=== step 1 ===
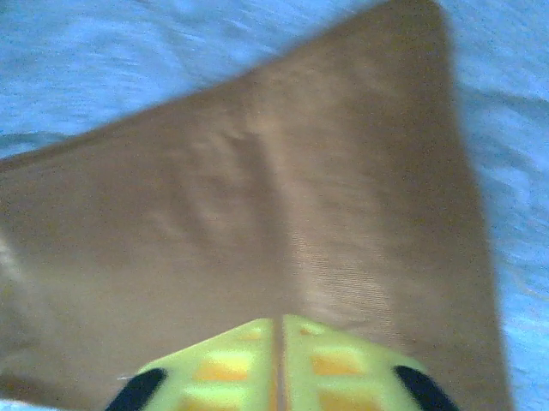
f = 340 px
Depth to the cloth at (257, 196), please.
From the viewpoint of this photo, the cloth at (257, 196) is 177mm away.
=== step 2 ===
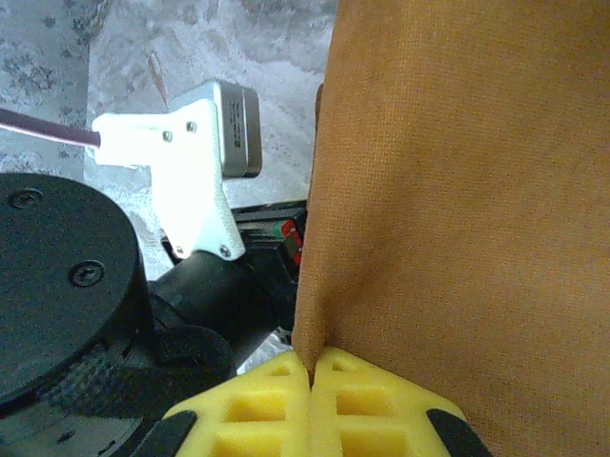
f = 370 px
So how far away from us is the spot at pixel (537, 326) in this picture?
The spot at pixel (537, 326) appears at a camera distance of 104mm.
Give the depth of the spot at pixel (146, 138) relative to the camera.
The spot at pixel (146, 138) is at a depth of 164mm.
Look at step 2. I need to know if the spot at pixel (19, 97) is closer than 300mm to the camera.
No
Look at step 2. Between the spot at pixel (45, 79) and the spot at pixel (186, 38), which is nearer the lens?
Between the spot at pixel (186, 38) and the spot at pixel (45, 79), the one closer to the camera is the spot at pixel (186, 38).
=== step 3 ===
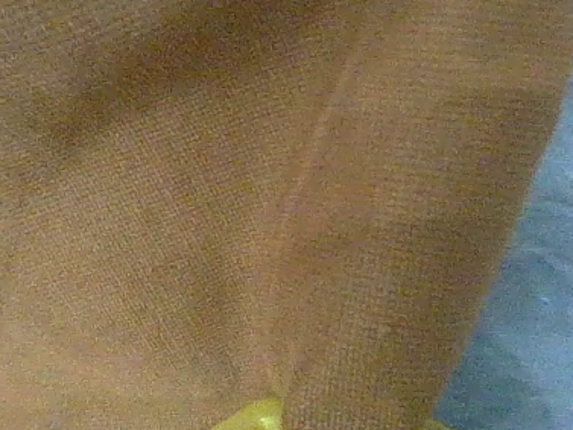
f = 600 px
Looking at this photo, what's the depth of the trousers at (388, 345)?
The distance between the camera and the trousers at (388, 345) comes out to 72mm.
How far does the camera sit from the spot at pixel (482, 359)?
In camera coordinates, the spot at pixel (482, 359) has a depth of 112mm.
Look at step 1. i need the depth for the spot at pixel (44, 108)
The distance from the camera to the spot at pixel (44, 108) is 258mm.
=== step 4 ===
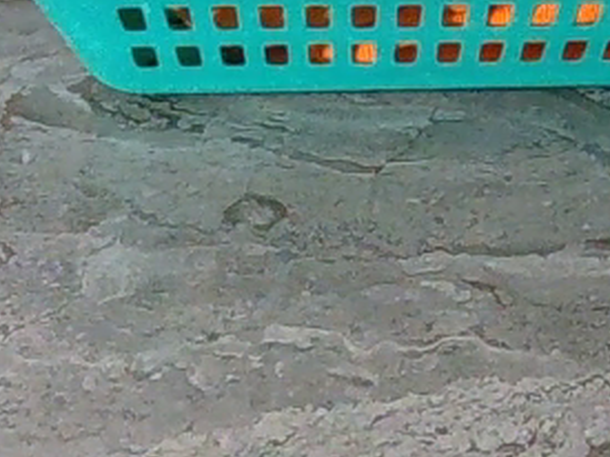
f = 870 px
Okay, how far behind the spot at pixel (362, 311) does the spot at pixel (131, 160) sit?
Relative to the spot at pixel (362, 311), the spot at pixel (131, 160) is further back by 34mm.
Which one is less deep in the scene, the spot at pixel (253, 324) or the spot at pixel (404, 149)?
Of the two, the spot at pixel (253, 324) and the spot at pixel (404, 149), the one nearest the camera is the spot at pixel (253, 324).
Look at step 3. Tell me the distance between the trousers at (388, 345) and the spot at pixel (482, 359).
The Euclidean distance from the trousers at (388, 345) to the spot at pixel (482, 359) measures 48mm.
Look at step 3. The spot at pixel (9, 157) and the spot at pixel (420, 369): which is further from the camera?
Seen from the camera, of the spot at pixel (9, 157) and the spot at pixel (420, 369) the further one is the spot at pixel (9, 157).
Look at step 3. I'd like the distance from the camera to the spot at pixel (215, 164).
The photo places the spot at pixel (215, 164) at a depth of 104mm.
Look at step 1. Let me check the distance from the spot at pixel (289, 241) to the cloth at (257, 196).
A straight line from the spot at pixel (289, 241) to the cloth at (257, 196) would be 29mm long.
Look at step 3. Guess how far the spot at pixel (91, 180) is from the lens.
From where the picture was taken, the spot at pixel (91, 180) is about 107mm away.
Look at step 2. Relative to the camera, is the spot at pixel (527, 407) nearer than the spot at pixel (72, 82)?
Yes
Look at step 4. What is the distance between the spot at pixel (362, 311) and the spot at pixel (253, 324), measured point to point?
The estimated distance from the spot at pixel (253, 324) to the spot at pixel (362, 311) is 24mm.
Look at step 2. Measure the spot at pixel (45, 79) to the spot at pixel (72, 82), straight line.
distance from the spot at pixel (45, 79) to the spot at pixel (72, 82) is roughly 30mm
